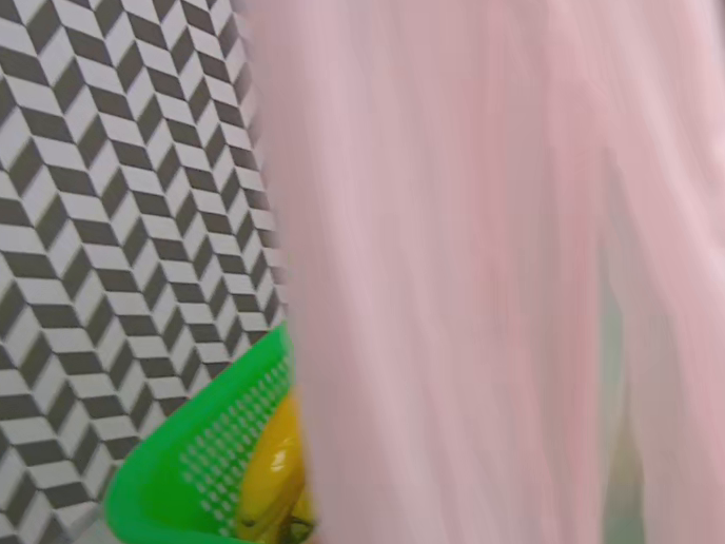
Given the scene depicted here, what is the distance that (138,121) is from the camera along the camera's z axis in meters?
0.673

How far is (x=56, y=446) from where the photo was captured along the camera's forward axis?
654mm

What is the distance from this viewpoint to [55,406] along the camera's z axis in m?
0.651

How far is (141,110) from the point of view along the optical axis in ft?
2.208

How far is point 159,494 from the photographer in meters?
0.518

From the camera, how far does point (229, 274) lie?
0.751 metres

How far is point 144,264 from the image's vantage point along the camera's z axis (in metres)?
0.690

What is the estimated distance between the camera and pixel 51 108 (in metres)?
0.625

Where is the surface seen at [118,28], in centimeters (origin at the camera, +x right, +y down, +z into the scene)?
(-17.0, -17.4, 65.4)

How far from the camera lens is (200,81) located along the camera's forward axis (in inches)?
27.90
